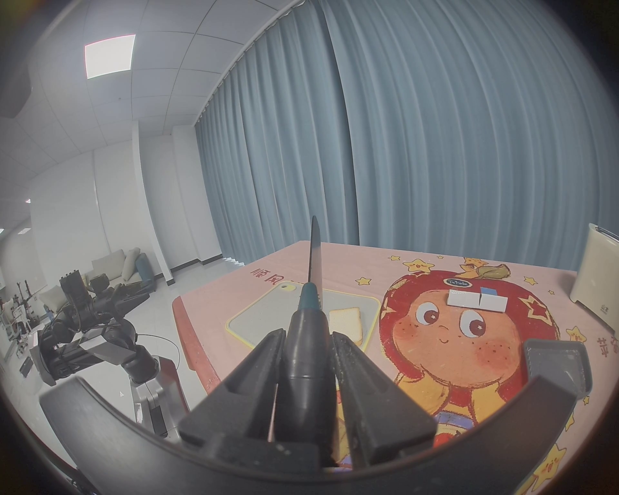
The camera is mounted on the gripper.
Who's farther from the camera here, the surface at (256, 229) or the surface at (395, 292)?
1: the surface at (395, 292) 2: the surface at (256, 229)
2
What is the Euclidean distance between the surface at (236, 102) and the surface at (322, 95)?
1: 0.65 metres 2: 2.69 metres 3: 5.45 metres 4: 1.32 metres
4
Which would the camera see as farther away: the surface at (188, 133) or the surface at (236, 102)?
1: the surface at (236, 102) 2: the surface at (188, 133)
2
